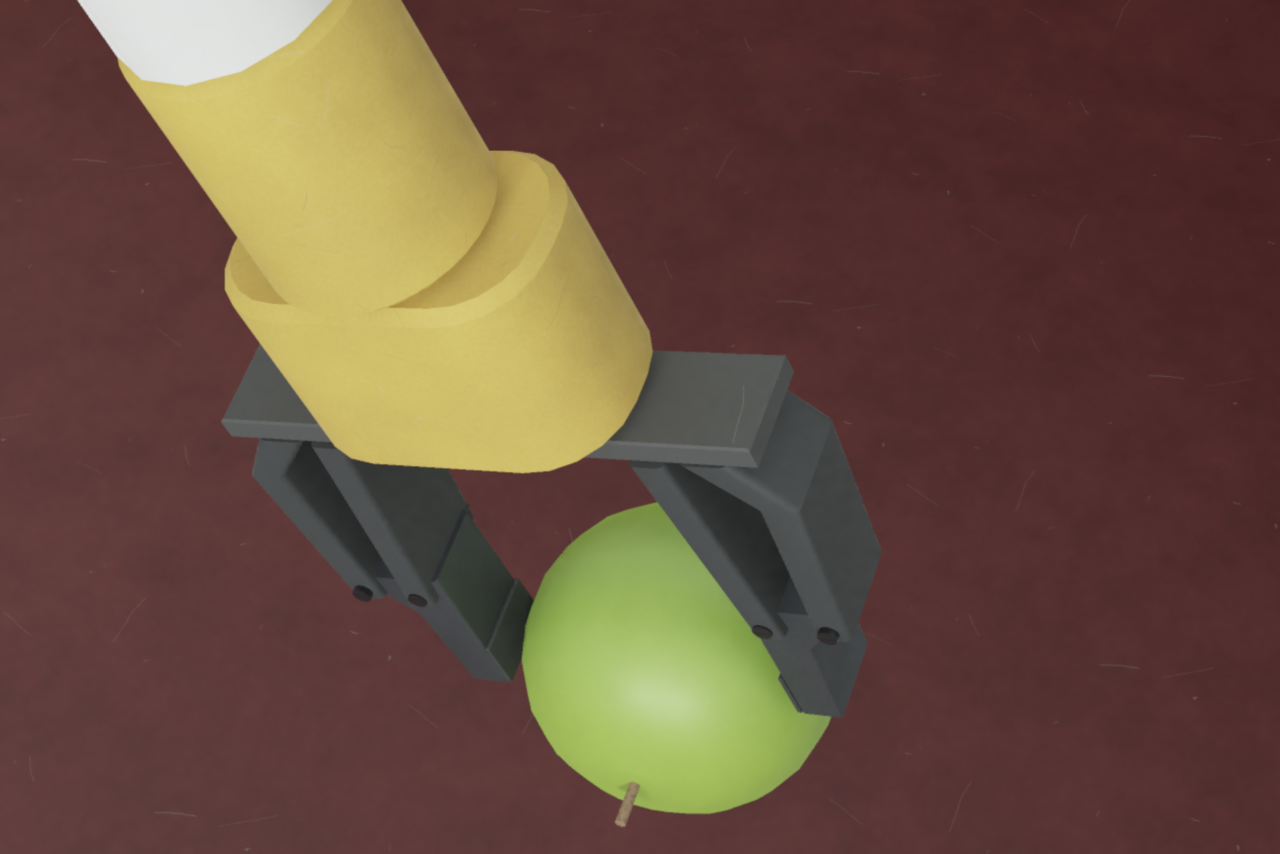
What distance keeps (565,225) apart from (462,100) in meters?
1.721

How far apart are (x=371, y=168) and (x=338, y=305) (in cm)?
3.3

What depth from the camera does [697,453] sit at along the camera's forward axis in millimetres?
526

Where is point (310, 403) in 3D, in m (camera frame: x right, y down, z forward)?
(-0.065, -0.005, 0.542)

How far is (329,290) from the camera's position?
498 millimetres

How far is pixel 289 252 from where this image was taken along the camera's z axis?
492mm

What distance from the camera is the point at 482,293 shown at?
0.499 metres

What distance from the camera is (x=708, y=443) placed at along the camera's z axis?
52.4 cm

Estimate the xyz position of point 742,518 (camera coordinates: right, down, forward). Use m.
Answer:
(0.021, 0.019, 0.559)

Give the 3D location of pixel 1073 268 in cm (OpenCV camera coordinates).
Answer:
(33.3, -12.2, 210.2)

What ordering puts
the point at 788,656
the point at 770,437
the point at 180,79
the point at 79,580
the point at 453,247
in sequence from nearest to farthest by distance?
the point at 180,79 < the point at 453,247 < the point at 770,437 < the point at 788,656 < the point at 79,580

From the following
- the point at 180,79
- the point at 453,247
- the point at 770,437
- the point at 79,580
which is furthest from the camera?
the point at 79,580

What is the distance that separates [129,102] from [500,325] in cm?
174.9

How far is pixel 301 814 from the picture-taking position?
5.672ft

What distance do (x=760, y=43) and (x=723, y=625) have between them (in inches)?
67.48

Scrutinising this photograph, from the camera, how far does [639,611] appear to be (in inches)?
23.70

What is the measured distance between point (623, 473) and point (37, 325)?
45.1 cm

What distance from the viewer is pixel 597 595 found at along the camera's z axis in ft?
1.995

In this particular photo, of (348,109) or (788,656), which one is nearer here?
(348,109)

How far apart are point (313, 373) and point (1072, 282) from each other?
1.614 metres

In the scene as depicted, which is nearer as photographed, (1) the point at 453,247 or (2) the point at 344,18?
(2) the point at 344,18

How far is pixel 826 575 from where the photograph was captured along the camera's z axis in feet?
1.804
